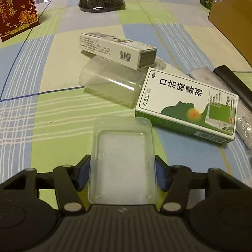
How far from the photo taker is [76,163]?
0.551 ft

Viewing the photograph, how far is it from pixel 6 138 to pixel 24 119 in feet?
0.115

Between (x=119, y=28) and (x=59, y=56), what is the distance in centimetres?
13.8

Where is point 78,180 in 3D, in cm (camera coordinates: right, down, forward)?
(-3.1, 3.6, 10.4)

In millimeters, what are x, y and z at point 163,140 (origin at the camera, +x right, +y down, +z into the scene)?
(42, 16, 185)

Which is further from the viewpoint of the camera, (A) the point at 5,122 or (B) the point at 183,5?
(B) the point at 183,5

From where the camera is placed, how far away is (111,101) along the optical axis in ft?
0.694

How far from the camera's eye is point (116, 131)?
0.565 ft

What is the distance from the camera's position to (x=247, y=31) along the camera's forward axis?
248 millimetres

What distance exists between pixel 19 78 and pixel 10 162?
146mm

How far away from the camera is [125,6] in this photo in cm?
37.8

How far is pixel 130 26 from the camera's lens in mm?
314

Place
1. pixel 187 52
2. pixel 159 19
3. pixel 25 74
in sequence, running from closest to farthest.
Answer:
pixel 25 74
pixel 187 52
pixel 159 19

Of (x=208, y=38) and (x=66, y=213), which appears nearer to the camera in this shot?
(x=66, y=213)

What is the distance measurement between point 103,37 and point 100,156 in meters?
0.165

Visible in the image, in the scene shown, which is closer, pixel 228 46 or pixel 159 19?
pixel 228 46

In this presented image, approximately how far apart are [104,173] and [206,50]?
0.293 m

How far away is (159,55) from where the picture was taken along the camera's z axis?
26.2cm

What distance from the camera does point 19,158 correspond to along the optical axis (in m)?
0.165

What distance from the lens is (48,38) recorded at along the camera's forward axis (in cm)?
28.9

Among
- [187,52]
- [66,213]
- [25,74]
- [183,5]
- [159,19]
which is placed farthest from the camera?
[183,5]

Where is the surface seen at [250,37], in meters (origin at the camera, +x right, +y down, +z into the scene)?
(0.263, -0.179, 0.247)

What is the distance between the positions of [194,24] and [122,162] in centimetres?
38.6
